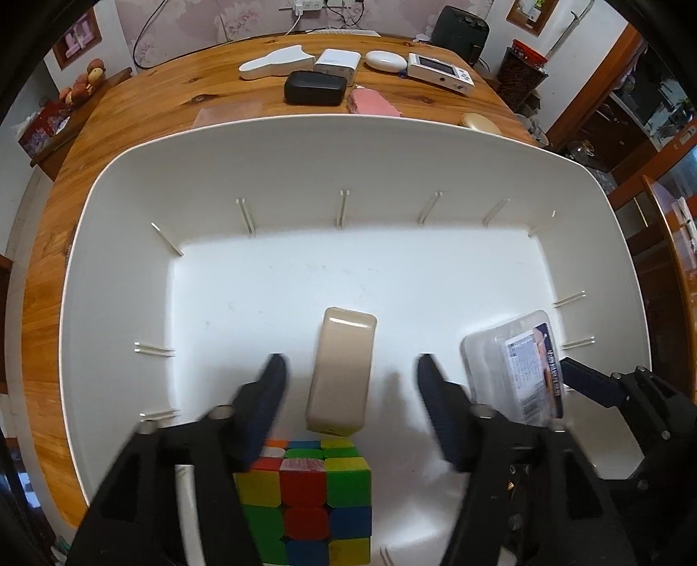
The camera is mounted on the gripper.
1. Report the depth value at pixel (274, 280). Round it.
16 centimetres
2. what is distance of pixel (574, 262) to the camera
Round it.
16 centimetres
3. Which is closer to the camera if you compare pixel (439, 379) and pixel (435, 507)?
pixel (439, 379)
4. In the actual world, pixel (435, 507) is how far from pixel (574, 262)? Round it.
20 centimetres
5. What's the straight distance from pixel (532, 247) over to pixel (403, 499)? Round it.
22 centimetres
